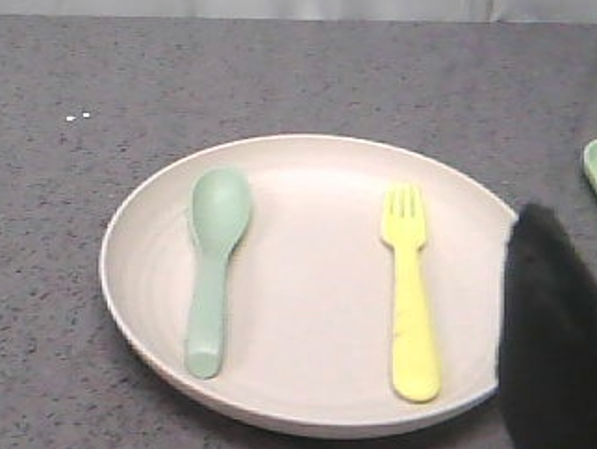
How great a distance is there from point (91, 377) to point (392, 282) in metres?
0.163

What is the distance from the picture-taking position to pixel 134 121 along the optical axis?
62.1 centimetres

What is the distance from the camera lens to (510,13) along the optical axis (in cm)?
79.3

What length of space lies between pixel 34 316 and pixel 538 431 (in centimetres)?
39.4

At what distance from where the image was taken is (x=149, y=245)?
19.34 inches

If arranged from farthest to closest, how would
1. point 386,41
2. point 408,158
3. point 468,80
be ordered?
point 386,41 > point 468,80 > point 408,158

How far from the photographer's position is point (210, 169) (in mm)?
530

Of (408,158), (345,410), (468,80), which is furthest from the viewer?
(468,80)

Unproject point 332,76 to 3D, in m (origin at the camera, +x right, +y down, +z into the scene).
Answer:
(0.027, -0.112, 0.690)

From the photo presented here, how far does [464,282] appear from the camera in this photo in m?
0.488

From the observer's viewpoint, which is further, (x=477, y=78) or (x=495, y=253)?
(x=477, y=78)

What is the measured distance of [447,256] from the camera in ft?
1.656

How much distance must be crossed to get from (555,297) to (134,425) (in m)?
0.336

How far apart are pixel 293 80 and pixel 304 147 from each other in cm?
14.2

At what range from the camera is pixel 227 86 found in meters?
0.671

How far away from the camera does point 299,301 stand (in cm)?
48.1

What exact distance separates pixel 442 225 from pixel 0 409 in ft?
0.829

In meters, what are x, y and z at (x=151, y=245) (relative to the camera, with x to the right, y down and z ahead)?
(-0.080, 0.012, 0.492)

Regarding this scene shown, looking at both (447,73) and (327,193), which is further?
(447,73)

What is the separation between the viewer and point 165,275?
0.483 metres

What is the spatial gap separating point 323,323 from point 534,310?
14.50 inches

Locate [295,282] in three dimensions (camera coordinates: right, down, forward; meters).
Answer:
(-0.002, 0.031, 0.492)

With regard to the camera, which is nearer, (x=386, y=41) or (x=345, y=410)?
(x=345, y=410)
